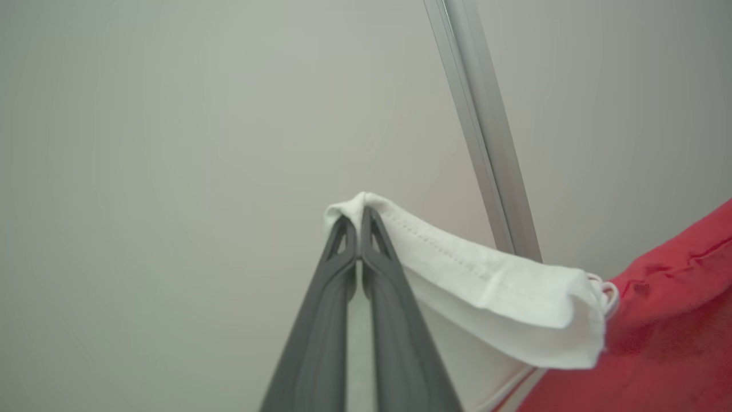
what is distance between the aluminium post at [480, 143] and point [540, 58]
[A] 9 cm
[B] 15 cm

B

How far is the aluminium post at [480, 143] from me, looking through this camera?
[A] 41 cm
[B] 19 cm
[C] 9 cm
[D] 4 cm

A

Judging by depth only, is point [96, 22] nearer to the viewer than point [525, 23]?
[A] No
[B] Yes

B

farther from camera: point [199, 82] than point [592, 150]?
[A] Yes
[B] No

B

